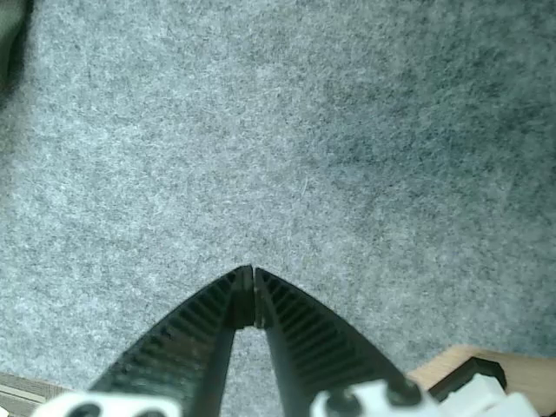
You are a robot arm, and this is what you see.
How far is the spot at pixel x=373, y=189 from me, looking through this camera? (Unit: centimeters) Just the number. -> 17.3
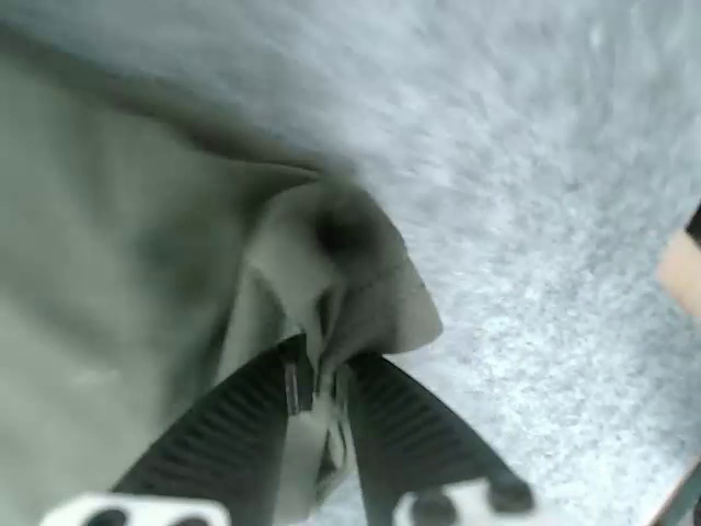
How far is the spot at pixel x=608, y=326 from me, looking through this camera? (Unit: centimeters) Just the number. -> 14.8
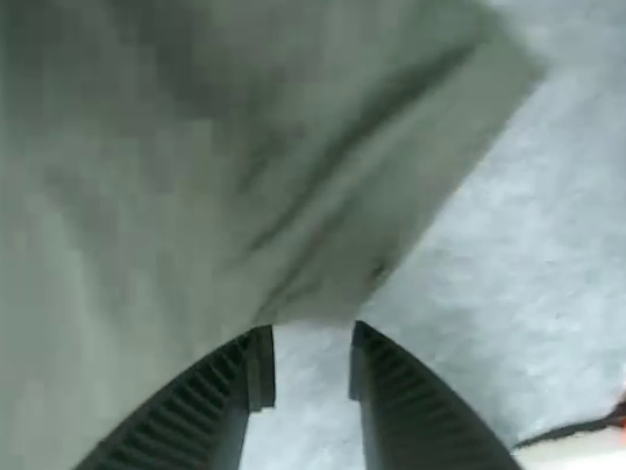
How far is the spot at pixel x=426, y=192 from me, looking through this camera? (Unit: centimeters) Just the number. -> 19.6
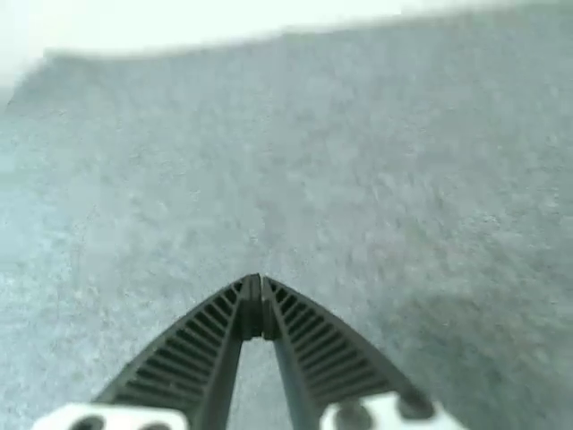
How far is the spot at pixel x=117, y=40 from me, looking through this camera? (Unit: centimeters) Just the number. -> 53.3
